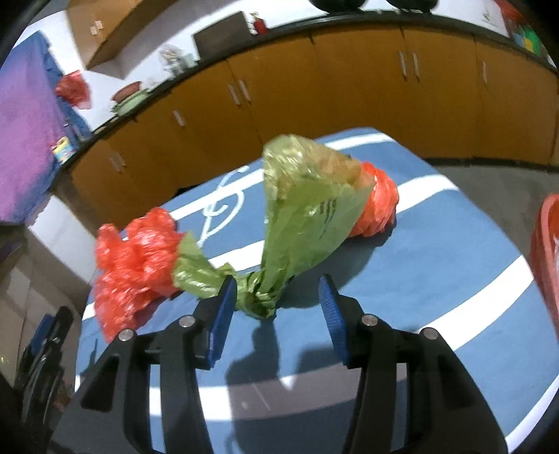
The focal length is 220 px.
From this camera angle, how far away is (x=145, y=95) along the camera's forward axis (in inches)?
50.47

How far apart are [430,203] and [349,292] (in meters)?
0.122

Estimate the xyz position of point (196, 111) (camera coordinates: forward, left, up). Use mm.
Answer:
(952, 431, 614)

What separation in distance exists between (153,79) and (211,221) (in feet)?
6.301

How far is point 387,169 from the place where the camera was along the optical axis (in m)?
0.221

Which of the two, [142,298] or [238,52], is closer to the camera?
[142,298]

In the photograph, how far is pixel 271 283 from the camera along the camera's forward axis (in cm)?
12.9

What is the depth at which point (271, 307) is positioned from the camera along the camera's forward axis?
0.152m

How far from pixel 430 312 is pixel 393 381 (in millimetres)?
101

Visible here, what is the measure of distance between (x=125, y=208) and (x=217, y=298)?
4.308 feet

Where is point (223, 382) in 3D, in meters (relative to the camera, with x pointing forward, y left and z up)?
(0.127, 0.041, -0.117)

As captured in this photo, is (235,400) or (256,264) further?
(256,264)

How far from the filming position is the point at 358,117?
821 mm

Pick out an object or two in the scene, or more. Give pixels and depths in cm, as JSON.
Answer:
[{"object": "green bag", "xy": [307, 203], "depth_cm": 9.6}]

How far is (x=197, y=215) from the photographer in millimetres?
291

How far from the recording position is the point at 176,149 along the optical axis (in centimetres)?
117.2

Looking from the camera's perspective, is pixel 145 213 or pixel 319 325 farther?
pixel 145 213

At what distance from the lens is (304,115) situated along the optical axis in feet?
2.891
